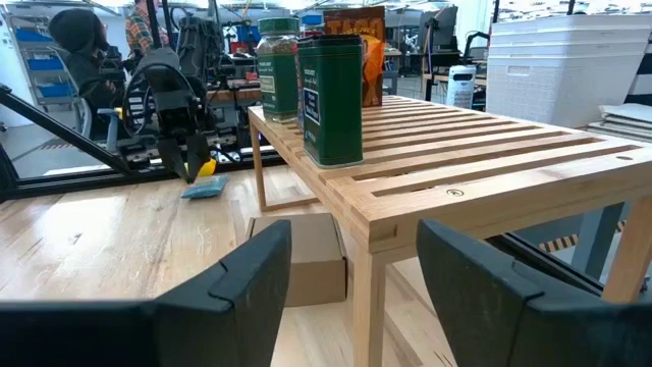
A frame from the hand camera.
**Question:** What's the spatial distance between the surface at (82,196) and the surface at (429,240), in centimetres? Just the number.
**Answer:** 73.6

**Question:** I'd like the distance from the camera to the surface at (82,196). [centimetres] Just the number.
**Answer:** 63.4

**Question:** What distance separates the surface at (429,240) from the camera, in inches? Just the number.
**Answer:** 3.8

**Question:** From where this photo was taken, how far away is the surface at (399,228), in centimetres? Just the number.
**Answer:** 15.9

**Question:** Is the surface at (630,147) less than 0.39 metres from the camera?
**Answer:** yes

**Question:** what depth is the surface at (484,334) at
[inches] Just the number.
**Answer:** 2.8

